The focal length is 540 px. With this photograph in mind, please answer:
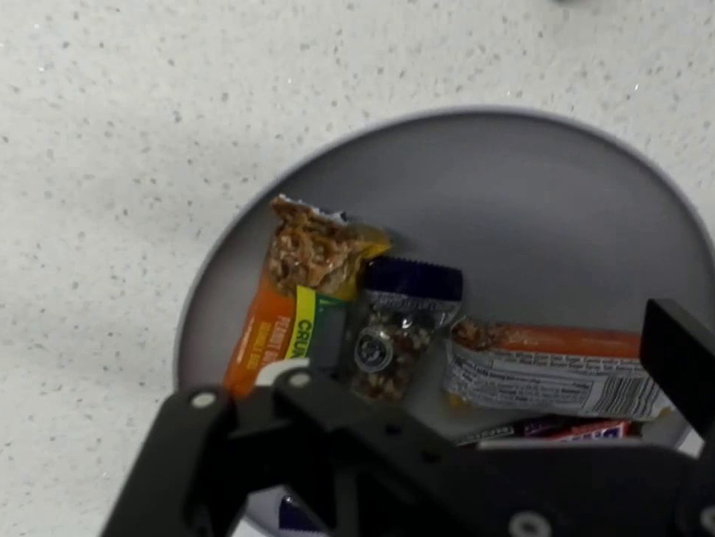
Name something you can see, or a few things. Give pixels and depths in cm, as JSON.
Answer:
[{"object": "orange-and-silver bar", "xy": [553, 373], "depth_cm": 24.4}]

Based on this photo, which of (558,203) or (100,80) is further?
(558,203)

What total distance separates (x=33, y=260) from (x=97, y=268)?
0.083 feet

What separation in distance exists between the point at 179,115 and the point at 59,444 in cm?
18.0

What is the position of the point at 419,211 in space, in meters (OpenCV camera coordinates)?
(0.027, -0.025, 0.237)

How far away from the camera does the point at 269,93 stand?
0.216 meters

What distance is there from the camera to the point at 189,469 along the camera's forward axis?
0.295 feet

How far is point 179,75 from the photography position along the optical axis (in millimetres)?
212

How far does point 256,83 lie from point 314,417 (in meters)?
0.154

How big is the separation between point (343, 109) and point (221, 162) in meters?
0.055

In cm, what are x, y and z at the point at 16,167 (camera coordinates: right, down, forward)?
(-13.5, -4.0, 22.5)

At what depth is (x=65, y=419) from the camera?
0.278 m

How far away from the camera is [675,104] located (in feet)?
0.734

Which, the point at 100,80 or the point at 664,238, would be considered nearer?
the point at 100,80

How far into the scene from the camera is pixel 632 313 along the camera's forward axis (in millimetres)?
261

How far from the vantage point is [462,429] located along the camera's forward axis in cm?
28.9

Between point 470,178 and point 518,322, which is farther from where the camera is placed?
point 518,322

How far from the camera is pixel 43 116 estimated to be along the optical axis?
0.217 m
